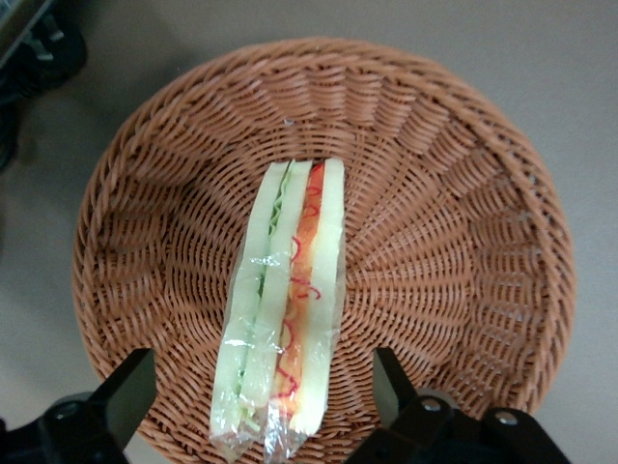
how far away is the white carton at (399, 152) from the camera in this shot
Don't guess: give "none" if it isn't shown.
none

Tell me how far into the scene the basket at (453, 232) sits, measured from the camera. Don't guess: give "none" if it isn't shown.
24.4 cm.

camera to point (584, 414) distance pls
27.4 cm.

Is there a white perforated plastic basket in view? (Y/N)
N.

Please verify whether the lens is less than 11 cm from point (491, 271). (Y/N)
N.

